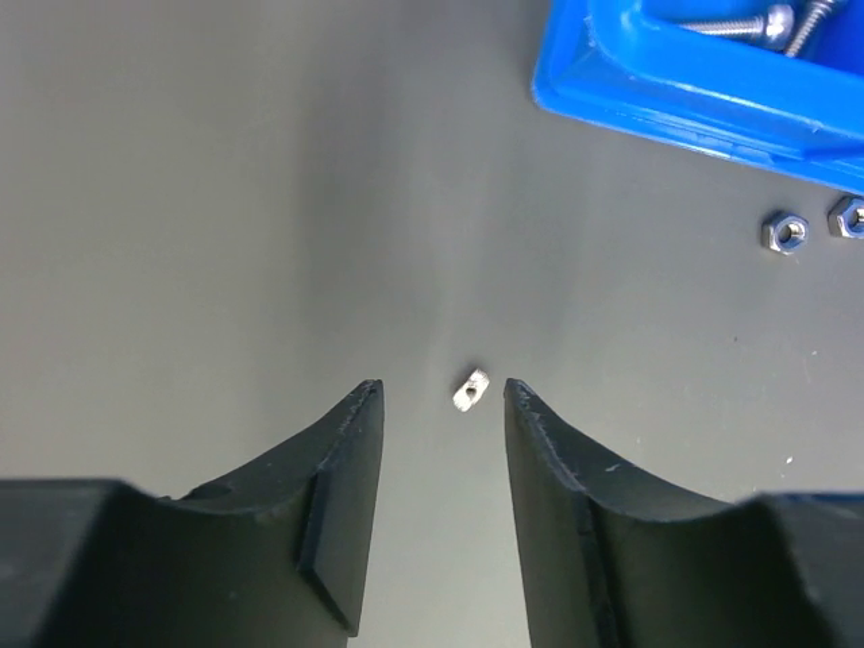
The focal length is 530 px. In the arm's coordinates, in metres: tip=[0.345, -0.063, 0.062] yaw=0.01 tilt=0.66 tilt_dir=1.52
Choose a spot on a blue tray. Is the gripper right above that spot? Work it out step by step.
Blue tray: at (618, 68)
Where the gripper would land: (438, 350)
Gap right in the picture: about 0.032 m
Gap up in the picture: about 0.076 m
Picture right, in the arm's axes = (cos(yaw), sin(yaw)) = (cos(0.01), sin(0.01)) = (1.000, 0.010)
Picture up, in the arm's axes = (-sin(yaw), cos(yaw)) = (-0.010, 1.000)
Move = gap right * picture right + gap up * picture up = 0.032 * (1.000, 0.010) + 0.076 * (-0.010, 1.000) = (0.031, 0.076) m
Goal = tip + move = (0.345, -0.063) + (0.031, 0.076) = (0.376, 0.013) m
Length of the move = sqrt(0.031^2 + 0.076^2) = 0.082 m
Lined up (within 0.02 m)? 0.082 >= 0.02, so no
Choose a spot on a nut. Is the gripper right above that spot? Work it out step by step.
Nut: at (785, 230)
Where the gripper would land: (438, 350)
Gap right in the picture: about 0.123 m
Gap up in the picture: about 0.043 m
Picture right, in the arm's axes = (cos(yaw), sin(yaw)) = (cos(0.01), sin(0.01)) = (1.000, 0.010)
Picture up, in the arm's axes = (-sin(yaw), cos(yaw)) = (-0.010, 1.000)
Move = gap right * picture right + gap up * picture up = 0.123 * (1.000, 0.010) + 0.043 * (-0.010, 1.000) = (0.123, 0.044) m
Goal = tip + move = (0.345, -0.063) + (0.123, 0.044) = (0.468, -0.019) m
Length of the move = sqrt(0.123^2 + 0.044^2) = 0.131 m
Lined up (within 0.02 m)? 0.131 >= 0.02, so no
